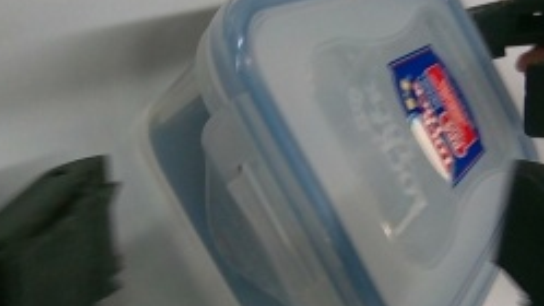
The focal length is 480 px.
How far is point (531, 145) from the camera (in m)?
0.174
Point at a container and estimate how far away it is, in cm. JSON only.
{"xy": [337, 140], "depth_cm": 10.0}
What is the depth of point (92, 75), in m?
0.127
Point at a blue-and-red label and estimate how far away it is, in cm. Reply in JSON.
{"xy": [444, 127], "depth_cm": 13.0}
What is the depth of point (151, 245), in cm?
12.2
